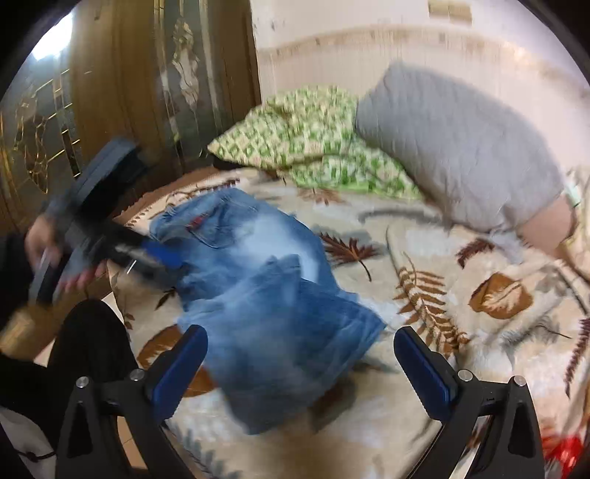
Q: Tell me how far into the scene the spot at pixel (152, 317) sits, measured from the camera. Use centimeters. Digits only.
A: 27.8
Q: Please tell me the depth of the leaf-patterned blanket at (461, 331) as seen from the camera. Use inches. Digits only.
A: 8.7
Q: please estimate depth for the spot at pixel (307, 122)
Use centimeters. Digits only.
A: 57.6
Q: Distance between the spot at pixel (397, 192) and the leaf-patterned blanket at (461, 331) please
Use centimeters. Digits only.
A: 37.1
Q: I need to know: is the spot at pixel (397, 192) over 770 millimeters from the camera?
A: No
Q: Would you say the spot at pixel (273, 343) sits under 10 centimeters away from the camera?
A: No
